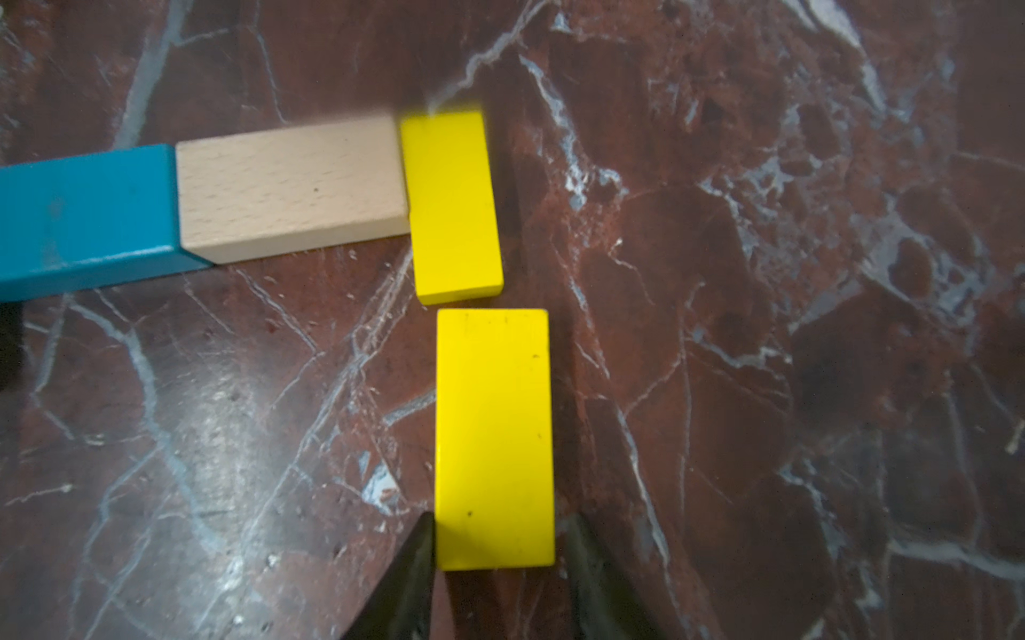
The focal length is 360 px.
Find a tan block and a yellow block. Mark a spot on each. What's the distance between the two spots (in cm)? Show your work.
Tan block: pixel (300, 188), depth ≈ 9.8 cm
Yellow block: pixel (493, 454), depth ≈ 9.1 cm
Offset across the image ≈ 8.4 cm
Depth offset = 9.8 - 9.1 = 0.7 cm
Straight-line distance = sqrt(offset across the image^2 + depth offset^2) = sqrt(8.4^2 + 0.7^2) = 8.4 cm
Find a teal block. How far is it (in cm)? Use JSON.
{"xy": [87, 209], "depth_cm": 9.4}
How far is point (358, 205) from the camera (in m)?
0.099
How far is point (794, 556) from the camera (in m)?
0.107
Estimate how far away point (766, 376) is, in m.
0.115
